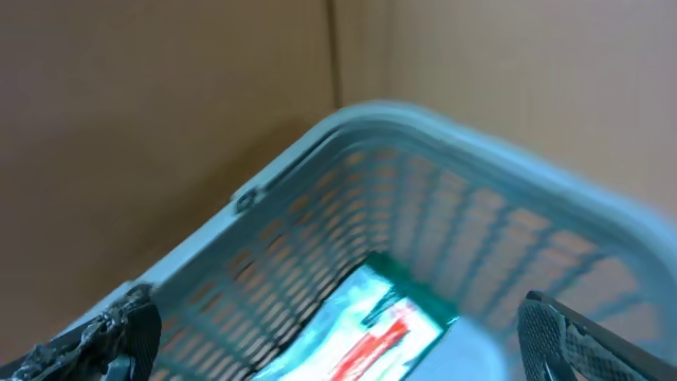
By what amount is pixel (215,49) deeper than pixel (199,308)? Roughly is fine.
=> roughly 6 cm
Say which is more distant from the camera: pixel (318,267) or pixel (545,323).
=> pixel (318,267)
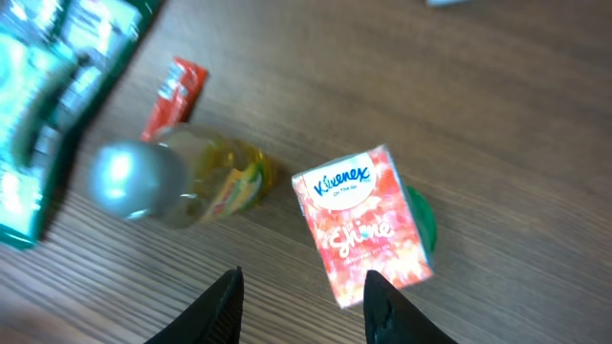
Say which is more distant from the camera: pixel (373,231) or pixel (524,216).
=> pixel (524,216)
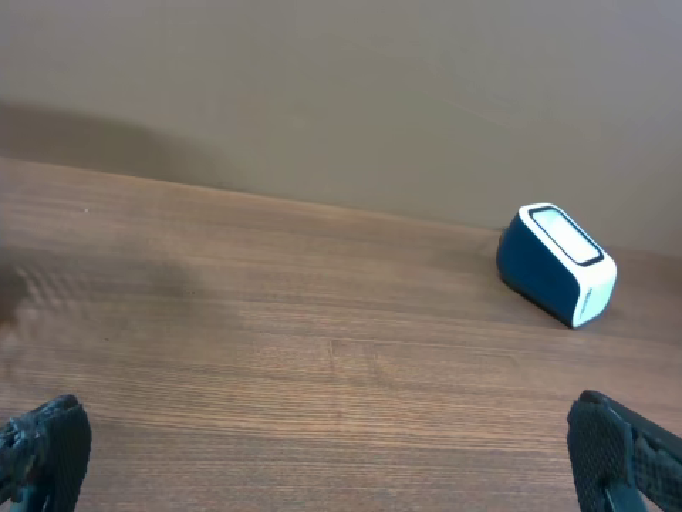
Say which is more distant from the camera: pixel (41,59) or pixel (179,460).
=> pixel (41,59)
